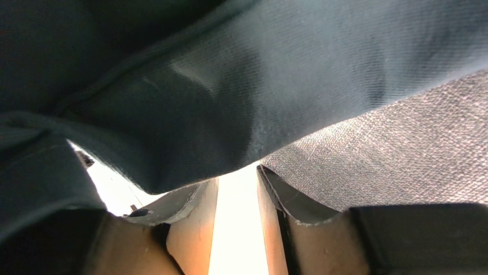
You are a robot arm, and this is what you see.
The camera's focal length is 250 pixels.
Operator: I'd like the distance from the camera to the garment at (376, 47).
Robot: 7.2 centimetres, roughly.
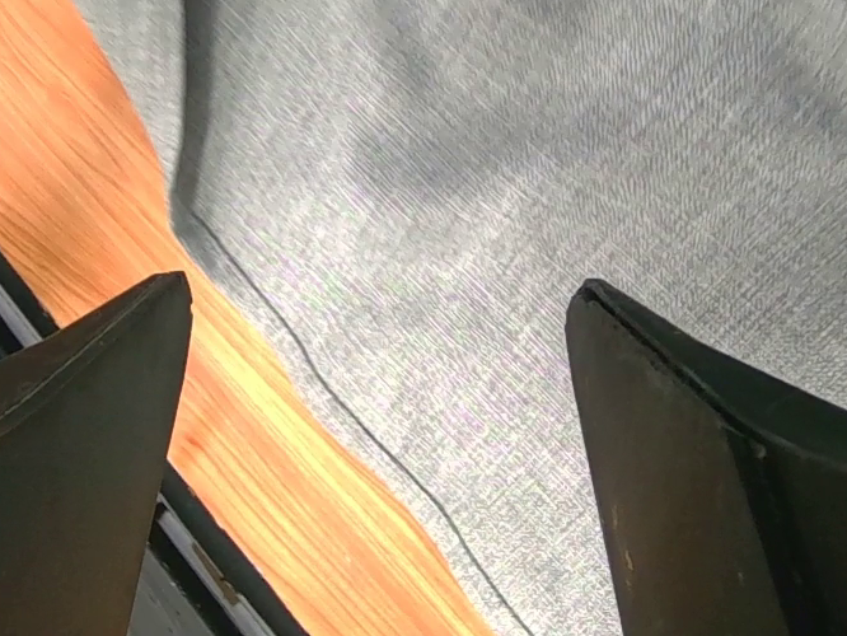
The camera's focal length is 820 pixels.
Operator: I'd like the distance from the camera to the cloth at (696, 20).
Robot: 18.4 centimetres, roughly.
